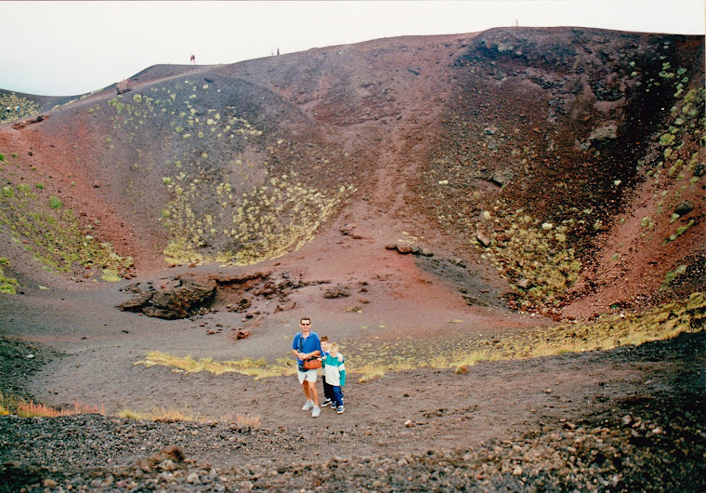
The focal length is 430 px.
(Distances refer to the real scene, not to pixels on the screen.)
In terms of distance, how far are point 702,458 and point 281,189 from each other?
3066 cm

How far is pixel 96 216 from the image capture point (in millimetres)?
29766

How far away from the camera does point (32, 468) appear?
4.77 m

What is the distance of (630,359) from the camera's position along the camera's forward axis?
8.96 metres

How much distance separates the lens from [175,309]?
2186cm

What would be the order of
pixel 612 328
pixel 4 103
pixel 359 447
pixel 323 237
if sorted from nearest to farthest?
pixel 359 447
pixel 612 328
pixel 323 237
pixel 4 103

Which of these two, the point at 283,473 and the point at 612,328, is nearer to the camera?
the point at 283,473

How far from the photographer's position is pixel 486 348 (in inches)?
571

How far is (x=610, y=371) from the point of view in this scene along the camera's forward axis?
8.34m

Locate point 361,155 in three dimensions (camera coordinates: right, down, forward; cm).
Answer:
(69, -706, 3362)

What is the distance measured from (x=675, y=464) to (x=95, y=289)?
25.3m

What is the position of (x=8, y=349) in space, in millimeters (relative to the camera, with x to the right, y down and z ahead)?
(-11060, 3299, 13867)

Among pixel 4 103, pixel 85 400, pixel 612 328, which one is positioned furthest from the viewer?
pixel 4 103

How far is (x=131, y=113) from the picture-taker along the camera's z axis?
37719 millimetres

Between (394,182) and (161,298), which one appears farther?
(394,182)

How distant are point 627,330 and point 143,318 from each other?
65.3 feet

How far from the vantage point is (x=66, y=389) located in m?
11.7

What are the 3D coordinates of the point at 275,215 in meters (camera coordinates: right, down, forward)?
(-5.56, -2.23, 30.91)

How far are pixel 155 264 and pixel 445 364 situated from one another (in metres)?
21.1

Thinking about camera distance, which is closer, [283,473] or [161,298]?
[283,473]

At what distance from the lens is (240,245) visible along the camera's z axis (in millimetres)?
29047

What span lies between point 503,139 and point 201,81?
29.2 m

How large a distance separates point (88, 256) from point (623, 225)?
30833 millimetres
